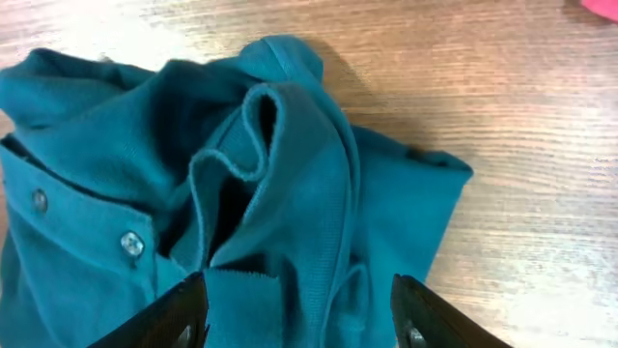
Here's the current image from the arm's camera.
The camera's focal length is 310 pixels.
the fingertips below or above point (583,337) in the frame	Above.
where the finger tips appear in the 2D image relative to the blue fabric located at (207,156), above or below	Below.
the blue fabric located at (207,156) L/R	Left.
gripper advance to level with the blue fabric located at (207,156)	0.05 meters.
